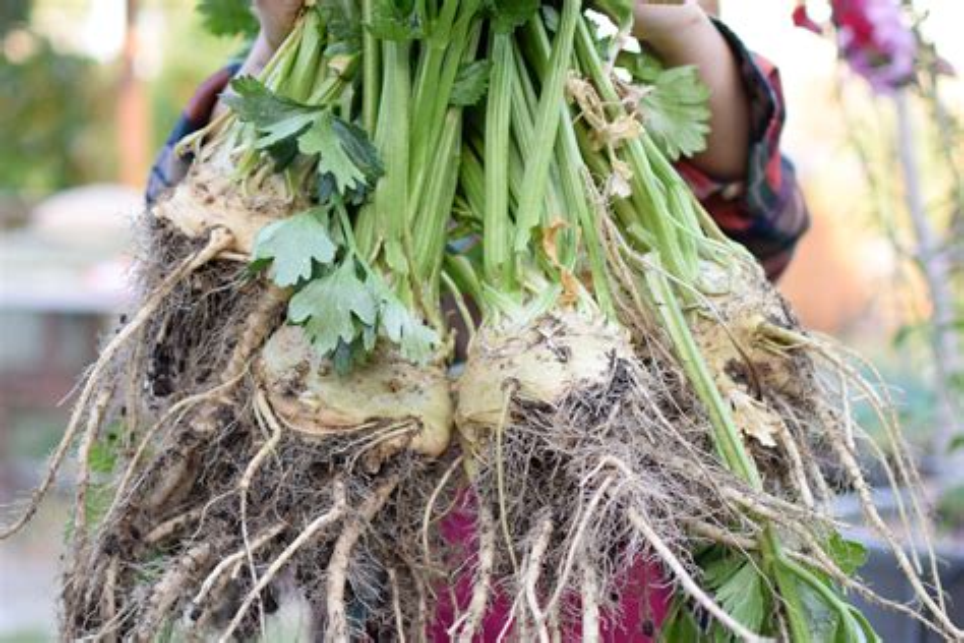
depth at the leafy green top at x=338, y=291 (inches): 41
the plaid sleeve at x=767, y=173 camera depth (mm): 1289
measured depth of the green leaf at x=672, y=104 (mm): 1194
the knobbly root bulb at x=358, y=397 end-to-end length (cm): 10
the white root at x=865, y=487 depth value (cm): 109
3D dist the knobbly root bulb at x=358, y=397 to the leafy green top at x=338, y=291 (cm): 6
